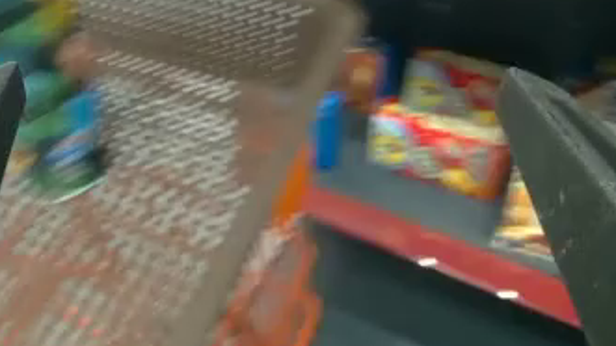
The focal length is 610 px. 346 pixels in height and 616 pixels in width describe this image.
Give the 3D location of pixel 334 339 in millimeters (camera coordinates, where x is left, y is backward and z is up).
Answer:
(-37, -1035, -266)

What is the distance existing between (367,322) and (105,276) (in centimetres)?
72.6

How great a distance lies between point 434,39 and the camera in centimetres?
83.2

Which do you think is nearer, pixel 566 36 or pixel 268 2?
pixel 268 2

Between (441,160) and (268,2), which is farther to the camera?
(441,160)

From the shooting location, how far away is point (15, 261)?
38.3 centimetres

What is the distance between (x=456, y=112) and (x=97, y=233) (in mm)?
566

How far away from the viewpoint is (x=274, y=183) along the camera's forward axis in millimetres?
353

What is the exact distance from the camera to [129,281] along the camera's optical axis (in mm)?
385

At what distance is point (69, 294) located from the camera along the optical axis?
0.38 m

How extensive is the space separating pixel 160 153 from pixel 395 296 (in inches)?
27.85

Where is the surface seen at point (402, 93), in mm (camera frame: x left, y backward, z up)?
(-126, -866, 110)

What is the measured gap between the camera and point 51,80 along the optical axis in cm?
35.1

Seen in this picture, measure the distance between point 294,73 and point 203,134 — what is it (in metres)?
0.09

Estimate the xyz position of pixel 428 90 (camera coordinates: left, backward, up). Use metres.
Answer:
(-0.156, -0.843, 0.112)

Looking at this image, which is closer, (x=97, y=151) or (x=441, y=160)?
(x=97, y=151)

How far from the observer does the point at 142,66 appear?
1.639 feet

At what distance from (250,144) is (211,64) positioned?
84mm

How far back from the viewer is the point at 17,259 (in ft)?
1.26

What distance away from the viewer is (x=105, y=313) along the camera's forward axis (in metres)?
0.37

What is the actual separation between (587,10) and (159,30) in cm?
50.2
